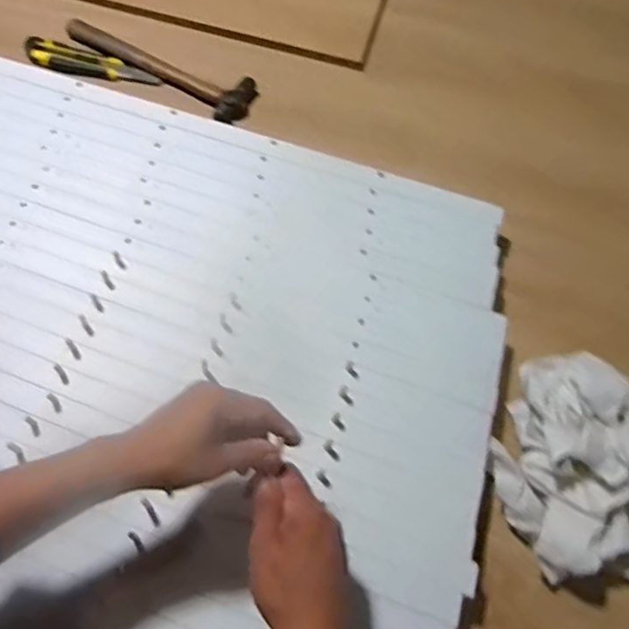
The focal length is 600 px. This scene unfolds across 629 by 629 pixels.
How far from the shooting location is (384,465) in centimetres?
57.4

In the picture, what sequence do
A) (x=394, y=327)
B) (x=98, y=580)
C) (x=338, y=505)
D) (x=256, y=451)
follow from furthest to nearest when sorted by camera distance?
1. (x=394, y=327)
2. (x=338, y=505)
3. (x=98, y=580)
4. (x=256, y=451)

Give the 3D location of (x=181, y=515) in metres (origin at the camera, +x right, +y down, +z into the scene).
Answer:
(-0.116, 0.169, 0.522)

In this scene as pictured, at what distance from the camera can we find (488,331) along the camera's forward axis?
2.059ft

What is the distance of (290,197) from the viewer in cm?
66.3

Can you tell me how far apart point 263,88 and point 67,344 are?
0.425 meters

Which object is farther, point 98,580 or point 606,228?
point 606,228

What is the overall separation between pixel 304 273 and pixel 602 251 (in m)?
0.343

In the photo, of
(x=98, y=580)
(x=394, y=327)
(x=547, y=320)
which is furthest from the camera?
(x=547, y=320)

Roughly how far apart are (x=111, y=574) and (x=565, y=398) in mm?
423

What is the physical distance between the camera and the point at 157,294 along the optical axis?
0.597 m

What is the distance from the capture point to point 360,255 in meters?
0.642

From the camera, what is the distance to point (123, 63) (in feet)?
2.462

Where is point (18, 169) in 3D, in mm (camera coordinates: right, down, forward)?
(-337, -164, 626)

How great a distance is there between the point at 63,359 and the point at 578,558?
47.9cm

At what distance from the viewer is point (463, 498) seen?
0.571 m

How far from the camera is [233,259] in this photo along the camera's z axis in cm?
62.8

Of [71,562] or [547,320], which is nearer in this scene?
[71,562]

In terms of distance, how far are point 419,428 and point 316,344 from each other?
119 millimetres

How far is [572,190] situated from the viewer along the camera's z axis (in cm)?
76.3

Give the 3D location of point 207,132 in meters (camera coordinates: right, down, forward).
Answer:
(-0.127, -0.216, 0.681)

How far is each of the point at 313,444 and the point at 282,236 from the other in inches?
8.60

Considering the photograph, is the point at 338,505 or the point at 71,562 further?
the point at 338,505
